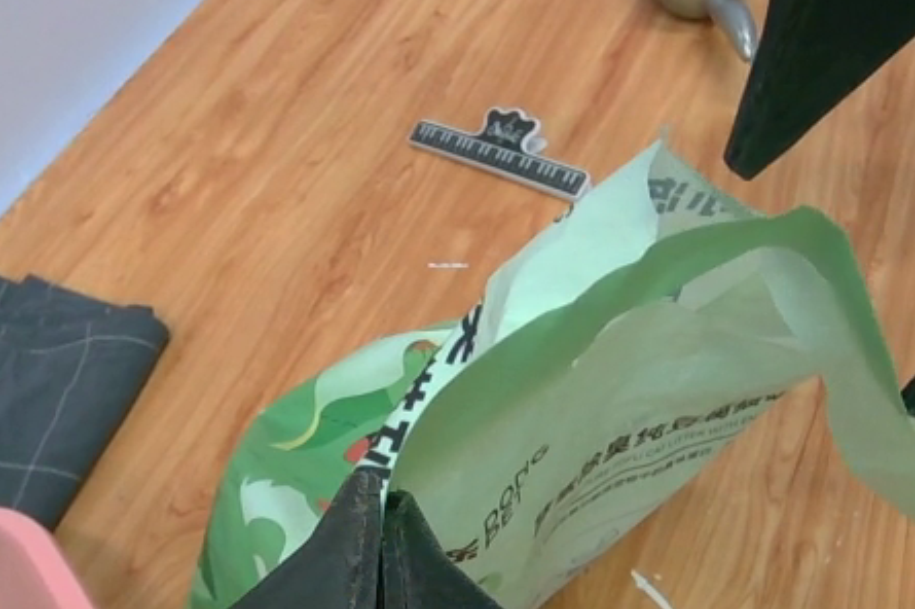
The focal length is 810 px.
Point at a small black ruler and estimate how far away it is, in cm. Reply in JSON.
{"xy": [506, 147], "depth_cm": 55.1}
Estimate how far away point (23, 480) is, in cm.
47.5
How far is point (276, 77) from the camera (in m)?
0.700
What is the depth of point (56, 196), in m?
0.680
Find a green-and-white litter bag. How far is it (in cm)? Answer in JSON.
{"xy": [648, 324], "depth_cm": 20.5}
